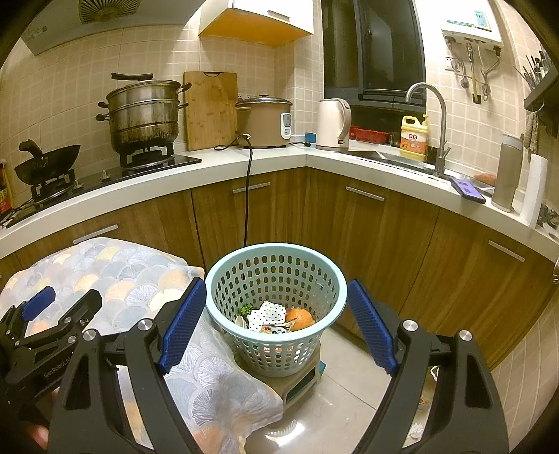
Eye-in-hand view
(1) Can you measure the spotted paper located at (267, 312) to the orange fruit located at (299, 318)? Reply in plain English.
Solution: As the crow flies, the spotted paper located at (267, 312) to the orange fruit located at (299, 318) is 78 mm.
(2) For the log: distance between the pale blue basket located at (276, 279) and the surface at (439, 103)? Reply in plain English.
Solution: The pale blue basket located at (276, 279) and the surface at (439, 103) are 1100 mm apart.
(3) At what distance from the camera does the pale blue basket located at (276, 279) appear? Reply in plain English.
Solution: The distance between the lens and the pale blue basket located at (276, 279) is 540 mm.
